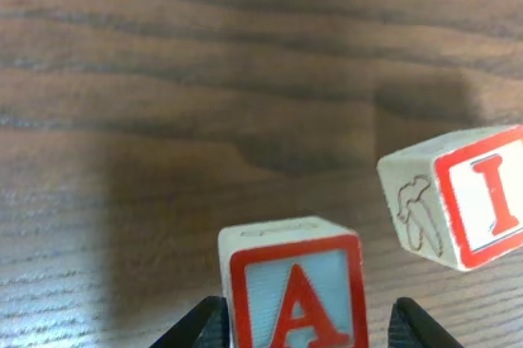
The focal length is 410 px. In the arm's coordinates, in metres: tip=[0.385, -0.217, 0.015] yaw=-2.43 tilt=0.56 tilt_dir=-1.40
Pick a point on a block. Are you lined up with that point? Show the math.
Block: at (295, 305)
Where the gripper would land: (301, 317)
Error right in the image ≈ -0.005 m
Error up in the image ≈ 0.005 m
Image right, in the arm's axes = (cos(yaw), sin(yaw)) = (cos(-2.43), sin(-2.43)) = (-0.757, -0.653)
Image up, in the arm's axes = (-sin(yaw), cos(yaw)) = (0.653, -0.757)
Move = error right × image right + error up × image up = -0.005 × (-0.757, -0.653) + 0.005 × (0.653, -0.757) = (0.007, -0.001) m
Goal = tip + move = (0.385, -0.217) + (0.007, -0.001) = (0.392, -0.218) m
Distance to move = √(0.007² + (-0.001)²) = 0.007 m
Lined up (within 0.02 m)? 0.007 < 0.02, so yes
